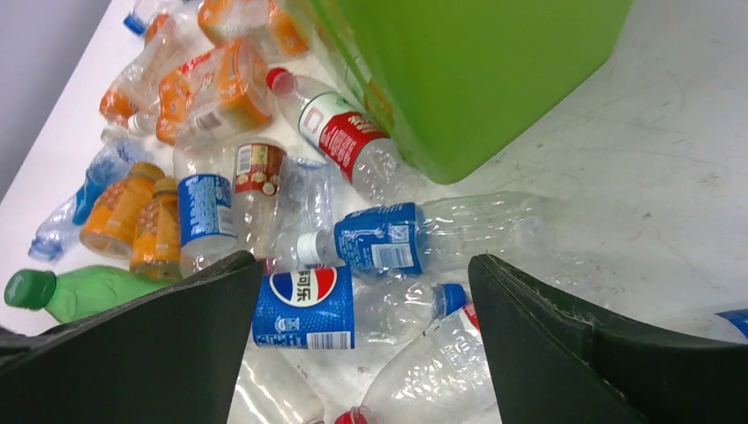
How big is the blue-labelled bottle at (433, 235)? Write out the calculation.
Real size: about 22.1 cm
Edge pixels: (298, 251), (541, 223)
Apparent size = sqrt((541 - 298)^2 + (251 - 223)^2) = 245 px
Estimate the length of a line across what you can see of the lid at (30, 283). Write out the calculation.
Real size: about 2.9 cm
Edge pixels: (28, 308), (32, 269)
Apparent size = sqrt((32 - 28)^2 + (308 - 269)^2) = 39 px
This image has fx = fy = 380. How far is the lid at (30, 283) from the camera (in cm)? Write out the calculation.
Depth = focal length * real size / apparent size = 380 * 2.9 / 39 = 28.3 cm
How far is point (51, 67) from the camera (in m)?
0.686
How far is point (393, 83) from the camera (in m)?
0.231
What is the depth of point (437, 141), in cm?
29.7
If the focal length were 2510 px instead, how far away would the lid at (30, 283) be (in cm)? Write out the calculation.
Depth = focal length * real size / apparent size = 2510 * 2.9 / 39 = 186.6 cm
